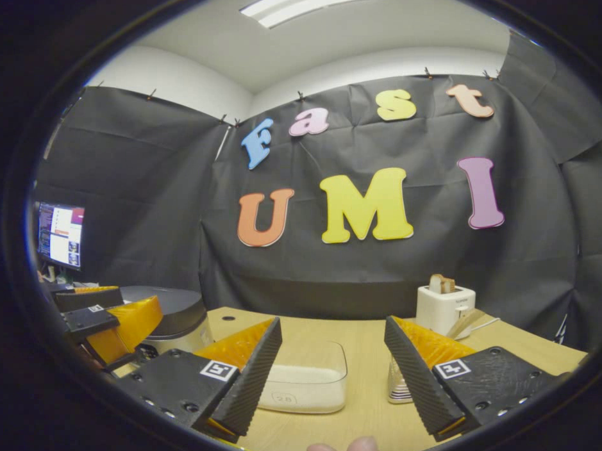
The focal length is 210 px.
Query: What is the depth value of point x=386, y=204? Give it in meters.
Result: Roughly 0.762 m.
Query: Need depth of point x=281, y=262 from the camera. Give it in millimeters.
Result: Looks like 949 mm.
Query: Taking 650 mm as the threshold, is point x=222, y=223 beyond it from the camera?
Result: yes
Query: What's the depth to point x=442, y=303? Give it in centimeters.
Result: Roughly 41.0 cm from the viewpoint.
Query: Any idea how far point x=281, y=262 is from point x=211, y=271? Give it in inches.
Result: My estimate is 20.6 in.
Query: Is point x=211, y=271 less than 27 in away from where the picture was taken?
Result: no
